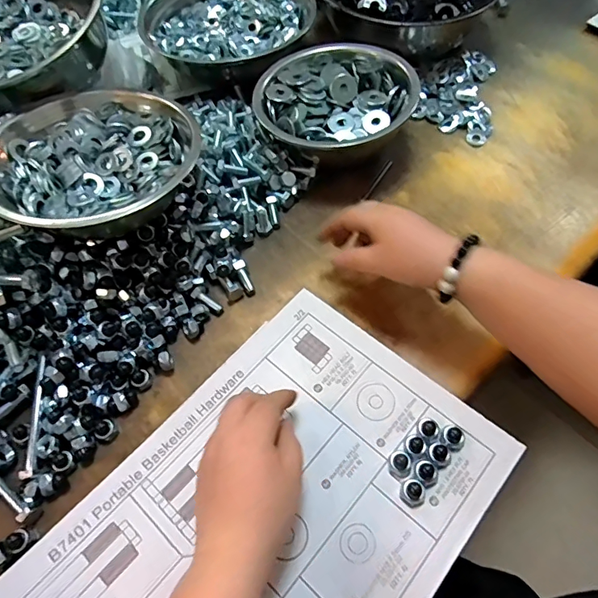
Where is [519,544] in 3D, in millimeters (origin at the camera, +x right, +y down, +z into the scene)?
(523, 582, 1076)

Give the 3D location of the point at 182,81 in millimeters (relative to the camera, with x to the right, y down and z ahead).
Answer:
(-155, -289, 602)

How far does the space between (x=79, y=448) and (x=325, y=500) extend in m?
0.195

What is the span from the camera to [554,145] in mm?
526

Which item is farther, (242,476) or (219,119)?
(219,119)

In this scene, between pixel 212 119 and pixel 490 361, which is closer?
pixel 490 361

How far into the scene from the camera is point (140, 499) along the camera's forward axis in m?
0.339

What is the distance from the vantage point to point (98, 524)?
33.1 cm

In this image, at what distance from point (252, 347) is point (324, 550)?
17.0 cm

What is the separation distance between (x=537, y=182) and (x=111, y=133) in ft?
1.468

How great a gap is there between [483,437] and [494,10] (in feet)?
2.124

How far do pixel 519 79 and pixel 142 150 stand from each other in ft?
1.619

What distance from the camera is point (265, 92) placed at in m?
0.499

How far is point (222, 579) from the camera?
0.810 ft

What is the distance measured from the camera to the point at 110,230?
0.393 metres

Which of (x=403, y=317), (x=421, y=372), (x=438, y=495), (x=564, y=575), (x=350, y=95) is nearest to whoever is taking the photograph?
(x=438, y=495)

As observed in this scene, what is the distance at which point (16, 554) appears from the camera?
0.327 m

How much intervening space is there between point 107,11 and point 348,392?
0.670 metres

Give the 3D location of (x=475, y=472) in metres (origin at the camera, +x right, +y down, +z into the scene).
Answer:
(0.132, 0.129, 0.338)

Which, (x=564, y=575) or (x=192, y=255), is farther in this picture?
(x=564, y=575)

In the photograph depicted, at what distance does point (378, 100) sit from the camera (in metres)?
0.506

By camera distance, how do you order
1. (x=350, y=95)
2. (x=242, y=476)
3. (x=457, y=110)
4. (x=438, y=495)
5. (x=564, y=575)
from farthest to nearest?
1. (x=564, y=575)
2. (x=457, y=110)
3. (x=350, y=95)
4. (x=438, y=495)
5. (x=242, y=476)

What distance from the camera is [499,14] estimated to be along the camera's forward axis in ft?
2.216
